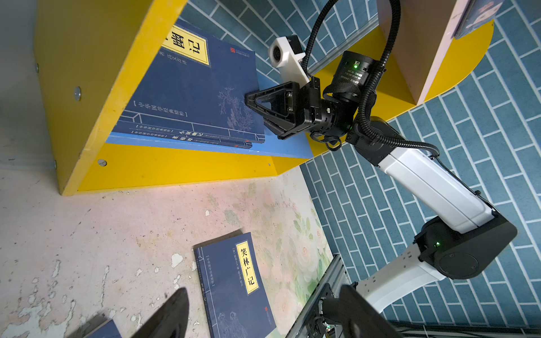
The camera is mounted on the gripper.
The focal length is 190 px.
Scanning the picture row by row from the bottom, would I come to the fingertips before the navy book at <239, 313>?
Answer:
No.
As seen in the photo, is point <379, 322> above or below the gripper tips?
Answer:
In the photo, point <379, 322> is below the gripper tips.
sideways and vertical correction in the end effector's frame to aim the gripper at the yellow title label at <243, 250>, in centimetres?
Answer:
It's 3.9 cm left and 21.1 cm down.
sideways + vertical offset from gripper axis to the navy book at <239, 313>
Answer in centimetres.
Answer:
It's 4.1 cm left and 26.9 cm down.
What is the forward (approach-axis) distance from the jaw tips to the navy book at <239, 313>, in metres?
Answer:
Approximately 0.154 m.
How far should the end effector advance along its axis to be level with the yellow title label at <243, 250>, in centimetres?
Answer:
The yellow title label at <243, 250>: 24.2 cm.
